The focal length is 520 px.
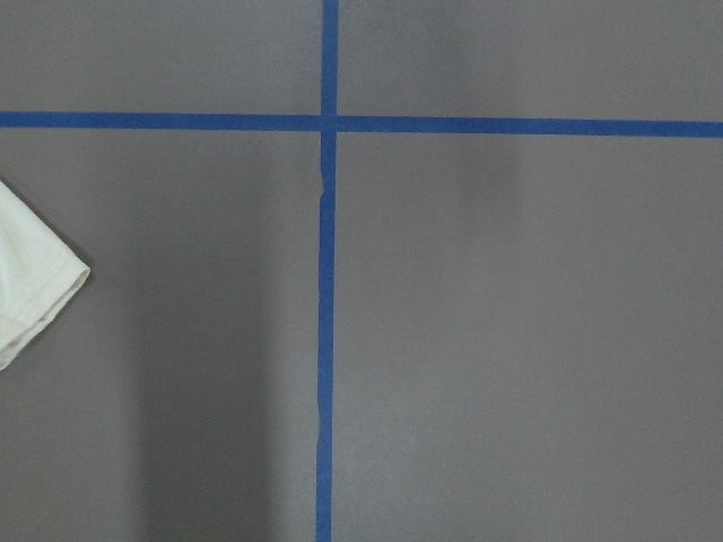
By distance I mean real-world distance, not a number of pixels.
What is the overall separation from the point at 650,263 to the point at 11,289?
40.7 cm

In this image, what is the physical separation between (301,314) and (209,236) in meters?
0.076

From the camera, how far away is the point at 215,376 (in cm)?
33.5

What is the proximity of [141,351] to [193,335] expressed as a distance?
0.035 metres

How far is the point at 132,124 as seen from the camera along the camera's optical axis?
1.073 feet

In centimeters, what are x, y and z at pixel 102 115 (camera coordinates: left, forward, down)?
(16.3, 32.7, -9.6)

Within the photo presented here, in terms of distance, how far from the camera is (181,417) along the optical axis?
335 millimetres

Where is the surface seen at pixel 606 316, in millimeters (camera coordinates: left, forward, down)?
(-157, 338, 31)

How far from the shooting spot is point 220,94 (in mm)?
327

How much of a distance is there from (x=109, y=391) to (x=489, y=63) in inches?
12.56

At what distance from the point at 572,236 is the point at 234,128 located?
0.225 meters

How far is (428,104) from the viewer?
0.329m

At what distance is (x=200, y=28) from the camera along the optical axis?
32.5 cm

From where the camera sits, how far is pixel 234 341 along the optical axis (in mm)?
334

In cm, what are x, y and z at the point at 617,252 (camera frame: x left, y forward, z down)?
(-16.3, 33.6, -1.1)

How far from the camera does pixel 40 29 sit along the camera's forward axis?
1.063 feet

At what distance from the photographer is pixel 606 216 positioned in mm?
334

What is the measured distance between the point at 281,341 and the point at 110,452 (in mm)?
131
